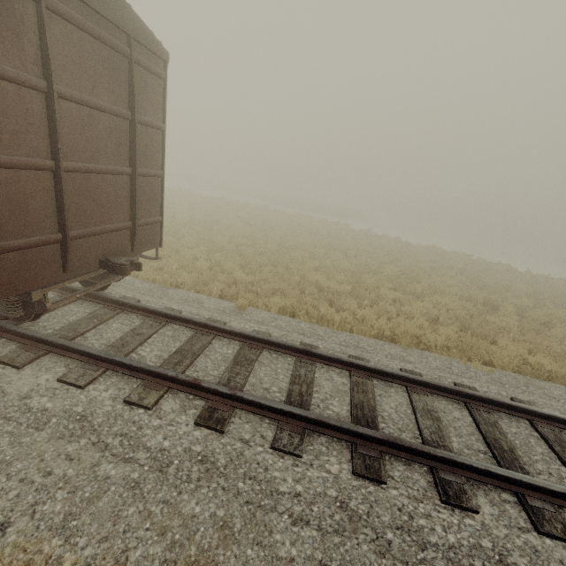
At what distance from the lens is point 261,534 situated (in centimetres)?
272

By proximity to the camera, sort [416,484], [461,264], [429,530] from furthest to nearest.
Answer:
[461,264] > [416,484] > [429,530]

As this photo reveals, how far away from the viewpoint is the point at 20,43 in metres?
2.99

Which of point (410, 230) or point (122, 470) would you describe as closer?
point (122, 470)

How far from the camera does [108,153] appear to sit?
14.5 feet

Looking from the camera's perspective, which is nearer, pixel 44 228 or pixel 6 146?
pixel 6 146

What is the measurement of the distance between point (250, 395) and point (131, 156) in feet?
14.4

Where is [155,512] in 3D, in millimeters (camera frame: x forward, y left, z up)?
(2732, 1234, -2216)

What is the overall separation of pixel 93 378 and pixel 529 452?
20.5 feet

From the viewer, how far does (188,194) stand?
30.0 meters

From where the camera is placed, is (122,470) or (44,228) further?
(44,228)

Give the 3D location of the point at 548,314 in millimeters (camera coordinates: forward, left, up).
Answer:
(10656, -10007, -1182)

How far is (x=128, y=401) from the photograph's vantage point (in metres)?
3.64

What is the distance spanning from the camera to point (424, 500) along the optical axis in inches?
124

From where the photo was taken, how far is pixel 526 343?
8031 millimetres

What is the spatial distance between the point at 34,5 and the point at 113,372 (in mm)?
4423

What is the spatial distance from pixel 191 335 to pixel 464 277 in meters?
14.8

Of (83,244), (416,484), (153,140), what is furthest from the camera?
(153,140)

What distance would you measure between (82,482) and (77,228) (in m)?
3.27

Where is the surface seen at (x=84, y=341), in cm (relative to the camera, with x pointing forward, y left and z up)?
(464, 326, -97)

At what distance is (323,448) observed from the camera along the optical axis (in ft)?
11.6

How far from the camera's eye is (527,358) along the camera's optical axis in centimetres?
801
